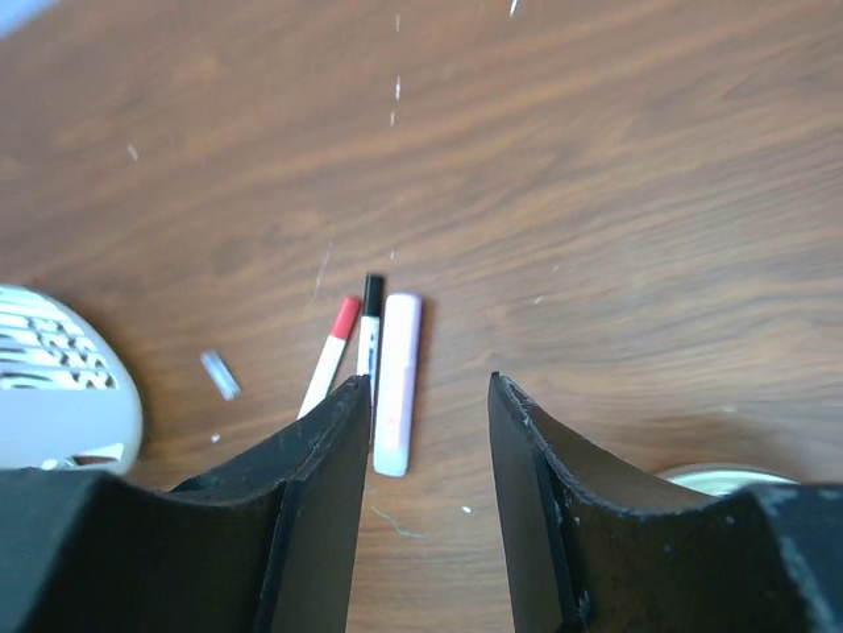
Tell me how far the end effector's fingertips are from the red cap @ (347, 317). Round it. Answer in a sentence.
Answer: The straight-line distance between the gripper tips and the red cap @ (347, 317) is 22 cm.
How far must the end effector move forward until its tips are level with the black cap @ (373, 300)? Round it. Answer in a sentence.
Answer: To be level with the black cap @ (373, 300), the gripper must still advance 16 cm.
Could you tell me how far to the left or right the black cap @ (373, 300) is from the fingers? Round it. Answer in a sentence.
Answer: The left/right gap between the gripper fingers and the black cap @ (373, 300) measures 4 cm left.
